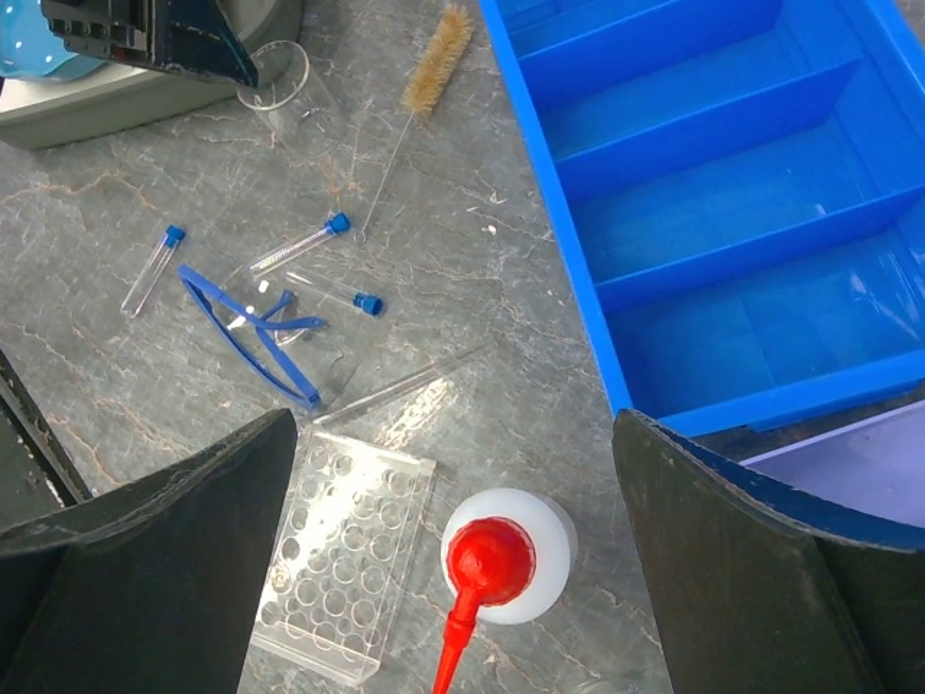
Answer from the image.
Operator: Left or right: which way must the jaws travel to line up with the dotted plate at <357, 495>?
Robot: left
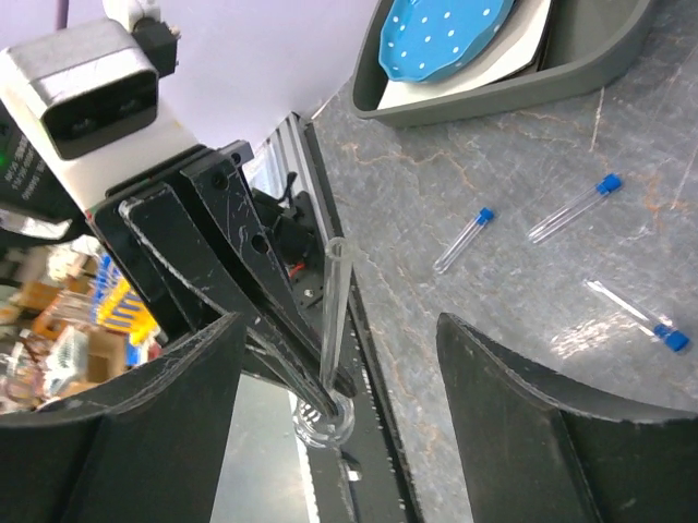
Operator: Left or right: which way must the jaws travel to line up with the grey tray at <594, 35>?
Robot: right
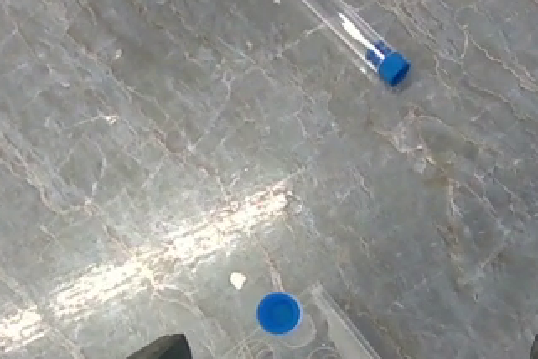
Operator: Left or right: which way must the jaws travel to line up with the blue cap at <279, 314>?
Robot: left
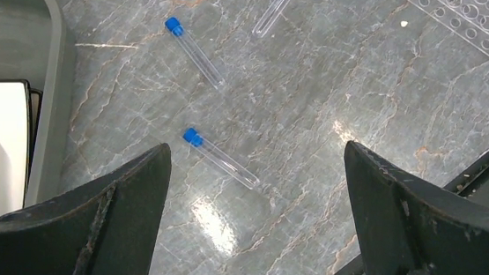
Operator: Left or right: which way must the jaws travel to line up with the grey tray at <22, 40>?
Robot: left
